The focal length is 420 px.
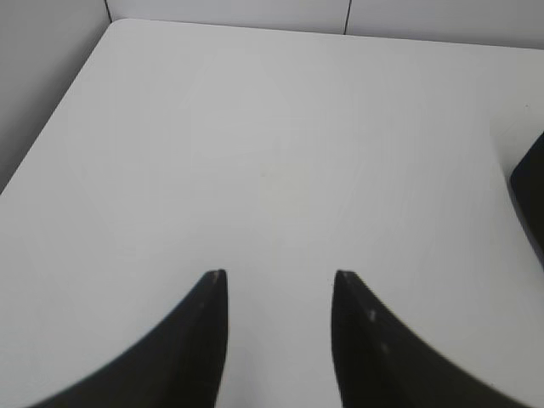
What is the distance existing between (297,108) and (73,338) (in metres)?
0.341

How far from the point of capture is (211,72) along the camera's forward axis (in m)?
0.555

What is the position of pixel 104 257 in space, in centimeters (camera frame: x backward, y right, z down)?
(-35.2, -14.3, 5.5)

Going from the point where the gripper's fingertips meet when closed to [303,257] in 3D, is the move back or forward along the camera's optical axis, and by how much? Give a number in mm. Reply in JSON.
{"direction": "forward", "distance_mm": 243}

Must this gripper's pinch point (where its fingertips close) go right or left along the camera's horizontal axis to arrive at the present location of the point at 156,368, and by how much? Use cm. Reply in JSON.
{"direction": "left", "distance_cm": 2.2}

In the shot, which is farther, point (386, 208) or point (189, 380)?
point (386, 208)

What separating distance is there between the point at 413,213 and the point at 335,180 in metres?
0.083

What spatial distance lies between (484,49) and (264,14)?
338 millimetres

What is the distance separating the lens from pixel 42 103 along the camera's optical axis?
0.502 metres

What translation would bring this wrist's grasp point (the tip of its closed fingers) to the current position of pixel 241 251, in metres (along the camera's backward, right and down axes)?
(-0.244, -0.031, 0.019)

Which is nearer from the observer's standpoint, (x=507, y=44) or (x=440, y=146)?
(x=440, y=146)

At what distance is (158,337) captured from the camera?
0.082 meters

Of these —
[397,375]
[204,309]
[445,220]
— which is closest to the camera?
[397,375]

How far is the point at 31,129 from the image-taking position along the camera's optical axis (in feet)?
1.585

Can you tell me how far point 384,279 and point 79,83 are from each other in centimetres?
42.7

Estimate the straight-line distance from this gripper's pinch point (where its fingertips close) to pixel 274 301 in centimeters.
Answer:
22.0

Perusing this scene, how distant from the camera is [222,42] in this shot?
61.4 centimetres

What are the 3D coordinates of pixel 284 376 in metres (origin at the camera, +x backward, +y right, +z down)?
(-0.294, 0.007, 0.129)

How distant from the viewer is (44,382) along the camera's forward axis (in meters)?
0.283

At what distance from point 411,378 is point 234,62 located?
0.555 meters

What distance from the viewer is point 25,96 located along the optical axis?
18.53 inches

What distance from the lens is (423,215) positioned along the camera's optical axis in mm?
404

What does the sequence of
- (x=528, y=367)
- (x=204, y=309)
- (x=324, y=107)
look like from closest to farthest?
(x=204, y=309) → (x=528, y=367) → (x=324, y=107)

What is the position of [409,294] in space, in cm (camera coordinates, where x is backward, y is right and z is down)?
(-34.4, 11.0, 8.4)

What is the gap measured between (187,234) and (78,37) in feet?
1.203

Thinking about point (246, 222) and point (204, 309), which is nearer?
point (204, 309)

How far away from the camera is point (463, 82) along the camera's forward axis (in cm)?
57.3
